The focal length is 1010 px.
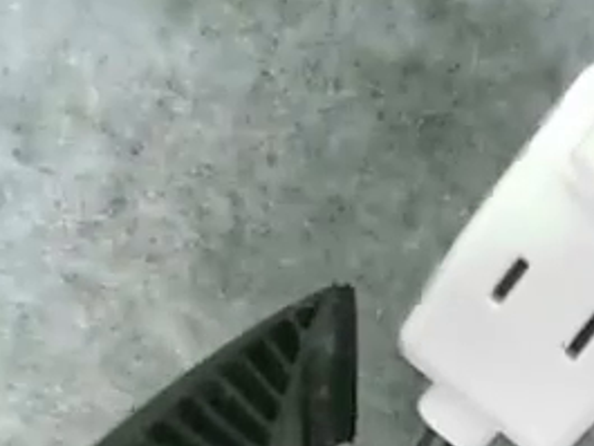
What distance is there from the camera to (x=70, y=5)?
0.553 feet

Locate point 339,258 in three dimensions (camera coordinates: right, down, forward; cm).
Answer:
(0.7, 0.6, 15.9)

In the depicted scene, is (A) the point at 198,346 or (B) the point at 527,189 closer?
(B) the point at 527,189

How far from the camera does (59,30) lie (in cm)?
16.9

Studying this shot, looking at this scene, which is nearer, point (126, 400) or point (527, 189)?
point (527, 189)

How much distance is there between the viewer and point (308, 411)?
116 millimetres

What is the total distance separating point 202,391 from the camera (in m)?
0.109

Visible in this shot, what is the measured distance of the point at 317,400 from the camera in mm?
116

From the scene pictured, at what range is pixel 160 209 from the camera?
0.167 meters

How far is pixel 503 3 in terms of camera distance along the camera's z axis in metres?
0.147

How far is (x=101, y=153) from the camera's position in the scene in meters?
0.169

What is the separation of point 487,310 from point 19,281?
87 millimetres

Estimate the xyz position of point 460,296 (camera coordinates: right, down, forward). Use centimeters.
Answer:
(2.0, 0.9, 12.3)

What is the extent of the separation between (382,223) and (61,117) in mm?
56

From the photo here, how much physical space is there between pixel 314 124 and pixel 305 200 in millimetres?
12

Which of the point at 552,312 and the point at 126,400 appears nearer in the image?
the point at 552,312

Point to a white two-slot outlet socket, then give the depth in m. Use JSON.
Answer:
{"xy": [583, 258], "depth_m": 0.117}

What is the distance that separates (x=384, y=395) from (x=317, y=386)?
0.150 ft
